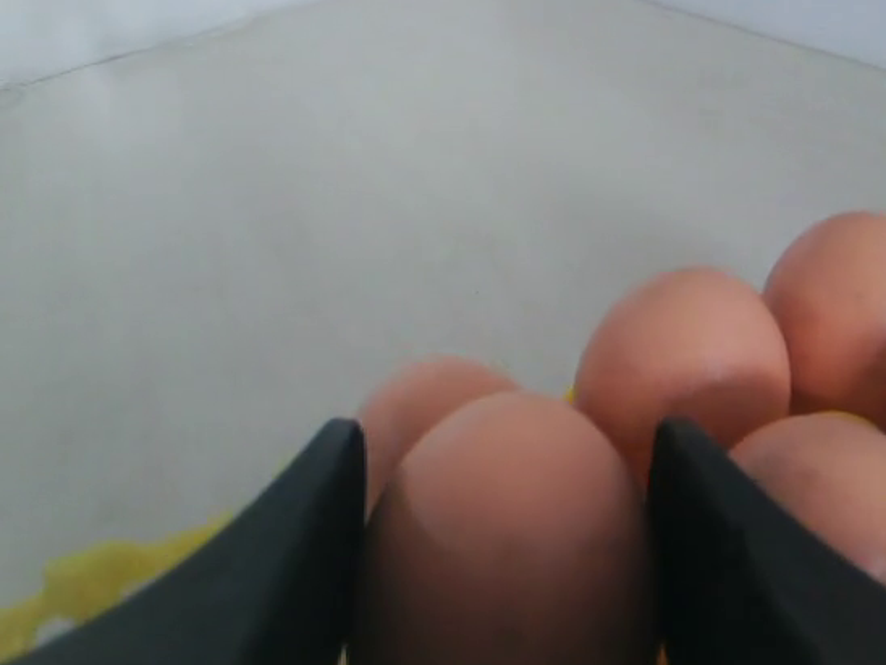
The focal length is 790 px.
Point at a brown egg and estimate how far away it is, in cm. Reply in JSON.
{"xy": [505, 573], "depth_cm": 8.7}
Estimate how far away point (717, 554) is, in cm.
8.8
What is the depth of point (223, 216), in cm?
37.0
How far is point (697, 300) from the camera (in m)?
0.147
